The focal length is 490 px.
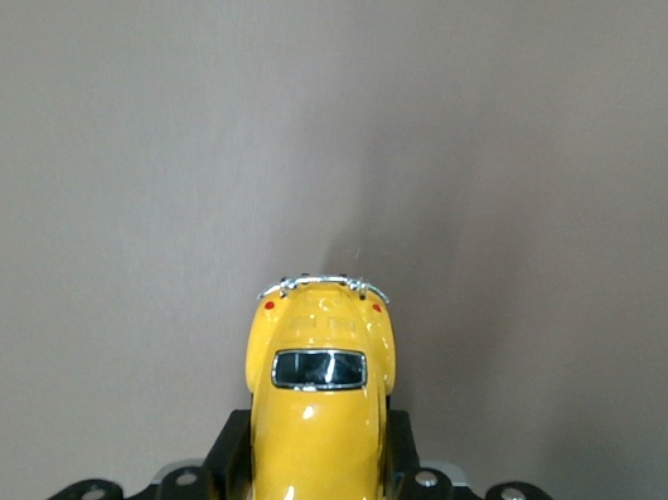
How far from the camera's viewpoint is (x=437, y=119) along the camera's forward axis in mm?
248

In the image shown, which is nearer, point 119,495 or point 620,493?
point 119,495

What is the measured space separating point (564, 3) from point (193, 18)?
0.188 metres

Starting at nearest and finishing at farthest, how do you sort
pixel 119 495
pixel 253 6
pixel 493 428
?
pixel 119 495
pixel 253 6
pixel 493 428

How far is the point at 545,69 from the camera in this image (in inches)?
9.83

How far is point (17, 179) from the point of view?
23.8 centimetres

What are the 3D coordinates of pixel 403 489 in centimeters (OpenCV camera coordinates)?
(1.6, 5.5, 11.2)

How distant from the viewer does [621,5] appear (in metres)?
0.250

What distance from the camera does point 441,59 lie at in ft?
0.808

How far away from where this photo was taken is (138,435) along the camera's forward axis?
0.249 m

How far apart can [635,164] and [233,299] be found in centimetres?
22.4

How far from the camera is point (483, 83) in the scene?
24.8cm

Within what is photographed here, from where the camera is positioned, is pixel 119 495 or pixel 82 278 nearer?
pixel 119 495

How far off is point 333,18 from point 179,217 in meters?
0.125

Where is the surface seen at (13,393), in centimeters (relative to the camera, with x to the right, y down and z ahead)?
(-15.9, 7.1, 24.4)

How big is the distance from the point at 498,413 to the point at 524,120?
157mm

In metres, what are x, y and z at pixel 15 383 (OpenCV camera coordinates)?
(-0.157, 0.066, 0.244)

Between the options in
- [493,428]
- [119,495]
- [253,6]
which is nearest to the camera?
[119,495]

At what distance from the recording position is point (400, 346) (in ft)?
0.834

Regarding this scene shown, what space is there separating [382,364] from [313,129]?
5.49 inches

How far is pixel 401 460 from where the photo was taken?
5.00 inches

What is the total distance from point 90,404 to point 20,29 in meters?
0.184

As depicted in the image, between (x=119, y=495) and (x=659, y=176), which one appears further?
(x=659, y=176)
